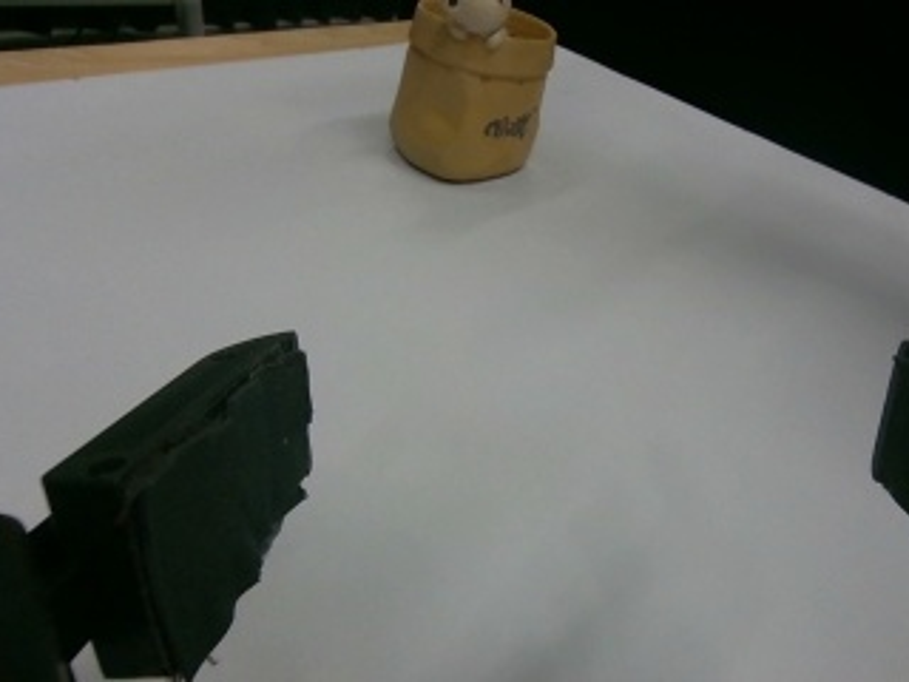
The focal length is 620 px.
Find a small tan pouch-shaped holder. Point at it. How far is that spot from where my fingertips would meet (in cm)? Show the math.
Where the fingertips would meet: pixel (586, 382), depth ≈ 11.4 cm
Small tan pouch-shaped holder: pixel (475, 98), depth ≈ 31.2 cm
Ahead = object depth − fingertip depth = 31.2 − 11.4 = 19.8 cm
Right of the fingertips ≈ -3.9 cm
Down from the fingertips ≈ -13.1 cm
Distance = √(ahead² + right² + down²) = √(19.8² + (-3.9)² + (-13.1)²) = 24.1 cm
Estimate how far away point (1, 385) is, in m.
0.183
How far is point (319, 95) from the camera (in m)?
0.392
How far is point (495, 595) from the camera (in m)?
0.169
